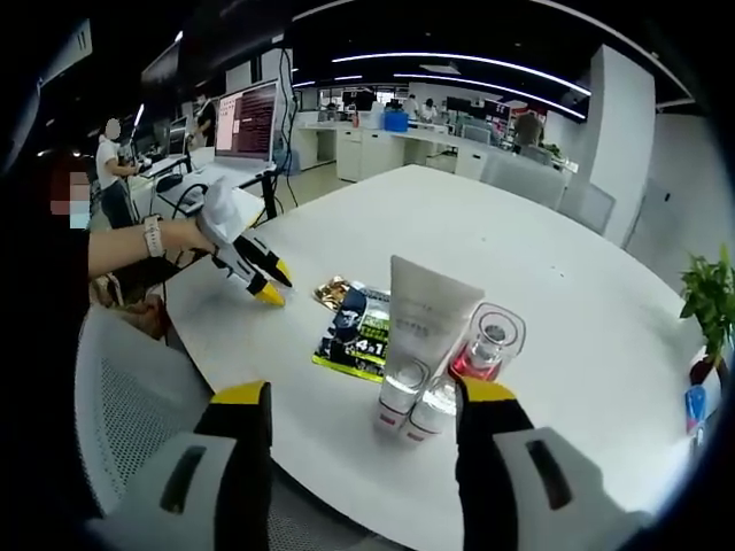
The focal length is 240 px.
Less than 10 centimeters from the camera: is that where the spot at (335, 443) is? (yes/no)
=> no
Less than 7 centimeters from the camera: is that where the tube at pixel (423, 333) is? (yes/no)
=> no
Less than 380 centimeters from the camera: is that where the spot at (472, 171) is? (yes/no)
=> yes
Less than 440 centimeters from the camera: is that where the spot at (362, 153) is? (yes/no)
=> yes
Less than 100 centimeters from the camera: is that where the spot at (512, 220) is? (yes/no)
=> yes
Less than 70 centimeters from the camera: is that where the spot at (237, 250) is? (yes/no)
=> yes
